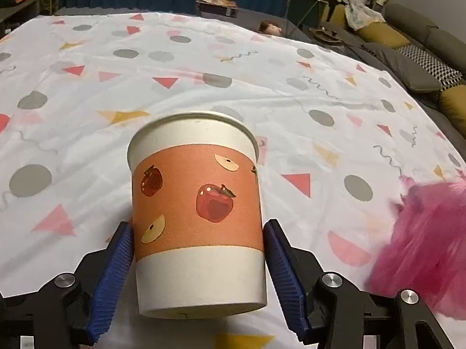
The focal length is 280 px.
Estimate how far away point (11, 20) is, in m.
1.384
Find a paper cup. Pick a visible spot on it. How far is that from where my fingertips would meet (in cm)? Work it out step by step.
Where the fingertips would meet: at (199, 231), depth ≈ 13.1 cm
Paper cup: at (198, 235), depth ≈ 9.6 cm
Forward = object depth - fingertip depth = 9.6 - 13.1 = -3.5 cm
Right of the fingertips ≈ 0.0 cm
Down from the fingertips ≈ -0.8 cm
Straight-line distance = √(forward² + right² + down²) = √((-3.5)² + 0.0² + (-0.8)²) = 3.6 cm
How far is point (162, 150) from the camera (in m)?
0.118
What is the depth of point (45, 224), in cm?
14.3
